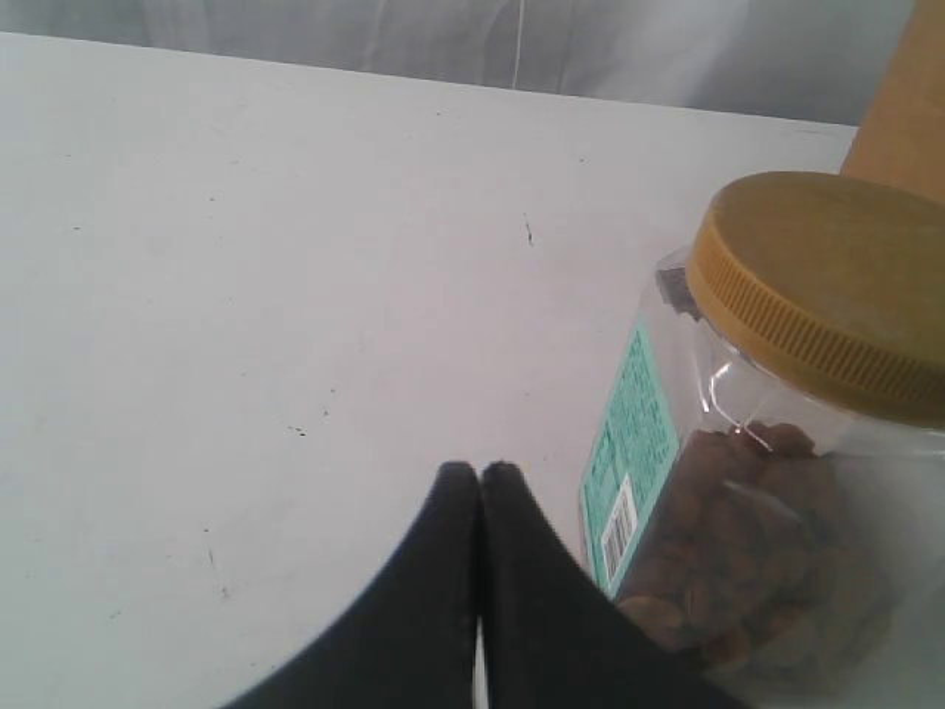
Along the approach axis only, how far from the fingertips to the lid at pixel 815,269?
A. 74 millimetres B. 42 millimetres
A
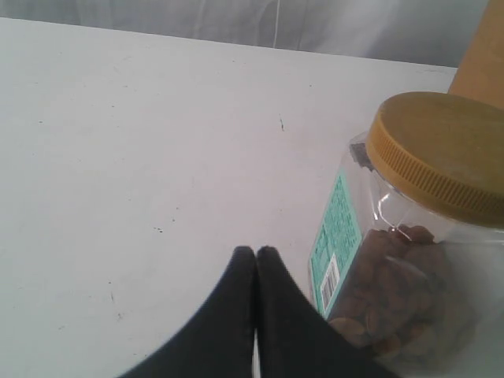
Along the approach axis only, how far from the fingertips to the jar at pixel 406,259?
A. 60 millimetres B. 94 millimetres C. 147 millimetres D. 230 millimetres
A
